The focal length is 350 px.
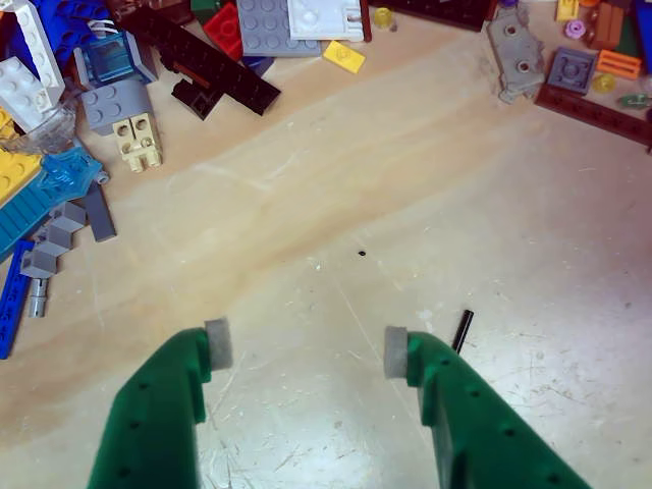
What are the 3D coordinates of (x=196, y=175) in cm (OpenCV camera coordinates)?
(-7.2, -4.2, 20.0)

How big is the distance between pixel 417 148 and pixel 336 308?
9.7cm

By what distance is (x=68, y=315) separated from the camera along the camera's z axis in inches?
7.76

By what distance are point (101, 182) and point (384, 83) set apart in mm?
169

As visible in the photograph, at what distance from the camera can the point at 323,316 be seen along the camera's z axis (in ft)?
0.609

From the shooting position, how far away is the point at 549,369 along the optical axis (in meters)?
0.174

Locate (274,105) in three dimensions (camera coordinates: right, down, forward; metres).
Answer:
(-0.028, -0.082, 0.201)

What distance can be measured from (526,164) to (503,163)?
11mm

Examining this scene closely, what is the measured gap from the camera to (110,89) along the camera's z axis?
7.65 inches

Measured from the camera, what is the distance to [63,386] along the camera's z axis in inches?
7.59

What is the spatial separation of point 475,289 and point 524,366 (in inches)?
1.71

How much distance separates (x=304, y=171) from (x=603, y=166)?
0.156 m

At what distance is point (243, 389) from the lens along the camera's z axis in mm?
185

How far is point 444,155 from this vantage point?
0.191m

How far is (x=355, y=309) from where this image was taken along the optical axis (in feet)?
0.606

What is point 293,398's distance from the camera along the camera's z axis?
18.2 cm

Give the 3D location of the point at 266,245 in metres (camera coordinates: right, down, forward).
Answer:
(-0.031, -0.002, 0.192)

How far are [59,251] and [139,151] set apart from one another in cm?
7.0
